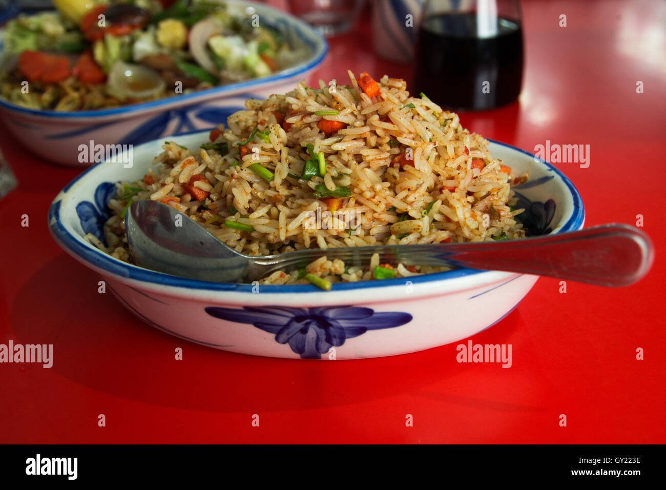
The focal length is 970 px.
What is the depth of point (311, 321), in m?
0.365
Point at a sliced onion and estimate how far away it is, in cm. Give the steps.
Pixel: (133, 81)
Edges: (107, 79), (166, 84)
Size in pixels = sqrt((166 - 107)^2 + (84 - 79)^2) = 59 px
Physical size: about 3.4 cm
Distance from the camera = focal length * physical size / size in pixels = 970 * 3.4 / 59 = 55.9 cm
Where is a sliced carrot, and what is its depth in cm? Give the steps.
Pixel: (43, 66)
Edges: (19, 62), (70, 71)
Size in pixels = sqrt((70 - 19)^2 + (71 - 62)^2) = 52 px
Physical size: about 3.1 cm
Distance from the camera = focal length * physical size / size in pixels = 970 * 3.1 / 52 = 57.8 cm
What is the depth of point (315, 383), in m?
0.385
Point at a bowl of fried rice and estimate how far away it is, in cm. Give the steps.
Pixel: (324, 204)
Edges: (53, 232), (580, 208)
Size in pixels = sqrt((580 - 53)^2 + (232 - 208)^2) = 528 px
Physical size: about 21.3 cm
Distance from the camera = focal length * physical size / size in pixels = 970 * 21.3 / 528 = 39.1 cm
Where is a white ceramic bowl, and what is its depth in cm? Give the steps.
Pixel: (308, 304)
Edges: (57, 240), (532, 284)
Size in pixels = sqrt((532 - 57)^2 + (284 - 240)^2) = 477 px
Physical size: about 18.4 cm
Distance from the camera = focal length * physical size / size in pixels = 970 * 18.4 / 477 = 37.4 cm
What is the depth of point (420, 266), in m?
0.376
